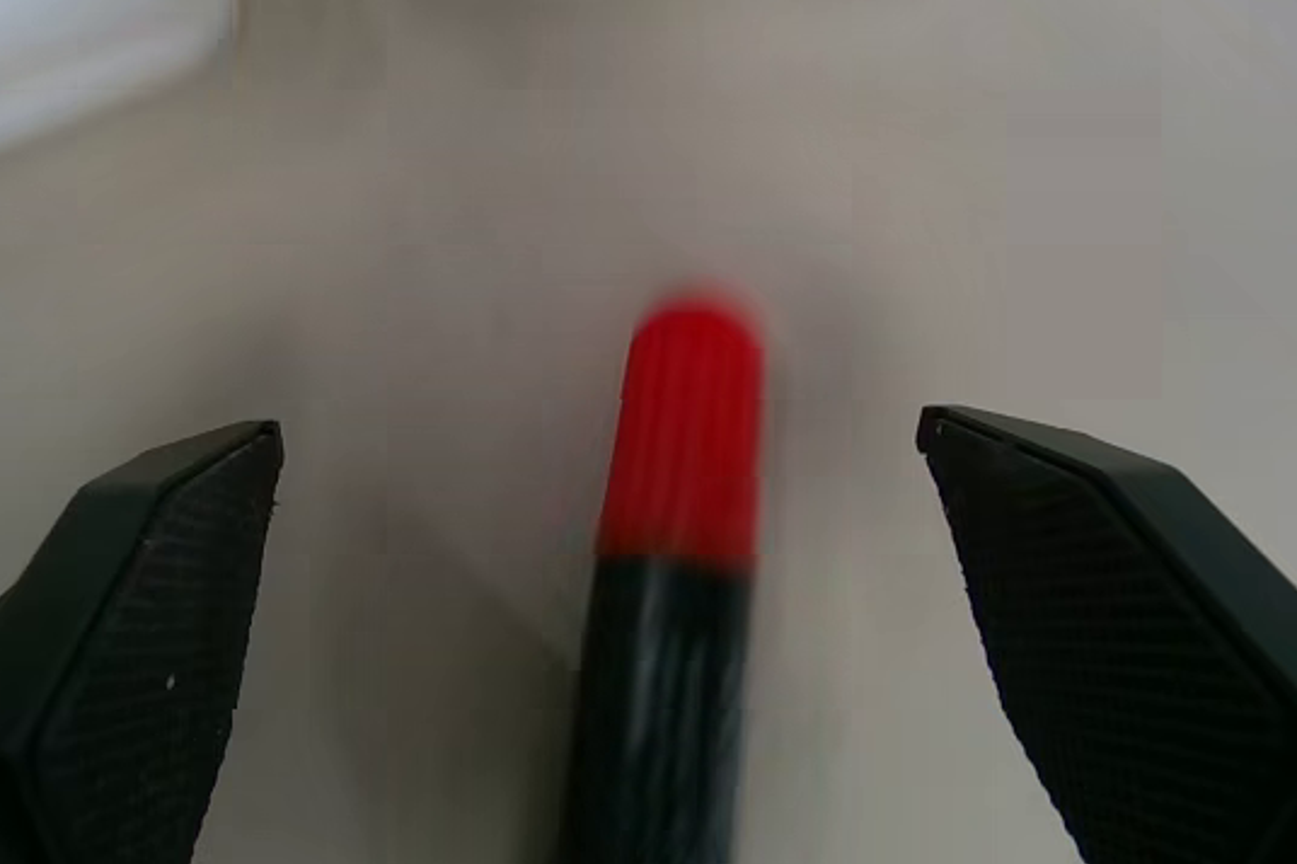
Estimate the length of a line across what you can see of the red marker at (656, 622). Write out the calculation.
Real size ≈ 1.7 cm
Edge pixels: (586, 615), (747, 631)
Size in the image = √((747 − 586)² + (631 − 615)²) = 162 px
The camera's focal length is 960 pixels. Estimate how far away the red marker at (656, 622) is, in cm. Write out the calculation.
Depth = focal length × real size / size in the image = 960 × 1.7 / 162 = 10.1 cm
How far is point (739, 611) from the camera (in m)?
0.101
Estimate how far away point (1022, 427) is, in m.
0.087
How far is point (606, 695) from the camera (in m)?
0.097
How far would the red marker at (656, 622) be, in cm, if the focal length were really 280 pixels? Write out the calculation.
Depth = focal length × real size / size in the image = 280 × 1.7 / 162 = 2.9 cm
